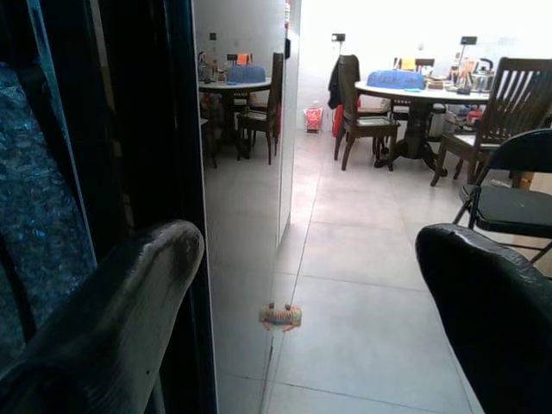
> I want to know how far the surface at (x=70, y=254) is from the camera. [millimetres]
Roughly 272 millimetres from the viewpoint.
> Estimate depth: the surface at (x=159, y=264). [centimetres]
Roughly 7.5 centimetres.
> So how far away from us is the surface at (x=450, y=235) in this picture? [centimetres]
The camera is 8.9 centimetres from the surface at (x=450, y=235).
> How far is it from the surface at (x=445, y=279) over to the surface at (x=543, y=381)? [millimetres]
About 31 millimetres apart.
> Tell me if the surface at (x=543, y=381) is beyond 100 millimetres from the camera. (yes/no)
no
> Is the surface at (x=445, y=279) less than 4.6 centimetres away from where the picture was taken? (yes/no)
no
